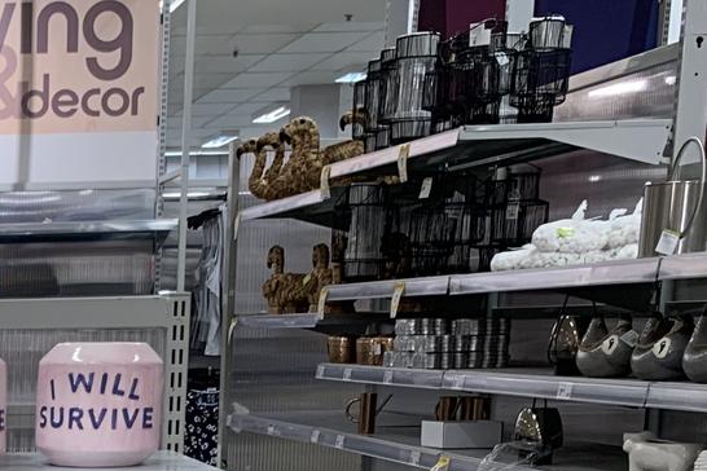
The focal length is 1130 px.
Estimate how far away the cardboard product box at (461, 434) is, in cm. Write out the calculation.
Opposite edges: (420, 434), (502, 435)
Actual size ≈ 22.3 cm
Size in the image = √((502 - 420)² + (435 - 434)²) = 82 px
Depth = focal length × actual size / size in the image = 1130 × 22.3 / 82 = 307.3 cm
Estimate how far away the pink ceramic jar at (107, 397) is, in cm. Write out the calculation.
Opposite edges: (35, 404), (163, 405)
Actual size ≈ 13.2 cm
Size in the image = √((163 - 35)² + (405 - 404)²) = 128 px
Depth = focal length × actual size / size in the image = 1130 × 13.2 / 128 = 116.5 cm
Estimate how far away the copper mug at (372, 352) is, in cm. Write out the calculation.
Opposite edges: (355, 348), (392, 348)
Actual size ≈ 11.4 cm
Size in the image = 392 - 355 = 37 px
Depth = focal length × actual size / size in the image = 1130 × 11.4 / 37 = 348.2 cm
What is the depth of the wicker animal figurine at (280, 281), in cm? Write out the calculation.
Opposite edges: (278, 244), (281, 313)
Actual size ≈ 25.8 cm
Size in the image = √((281 - 278)² + (313 - 244)²) = 69 px
Depth = focal length × actual size / size in the image = 1130 × 25.8 / 69 = 422.5 cm
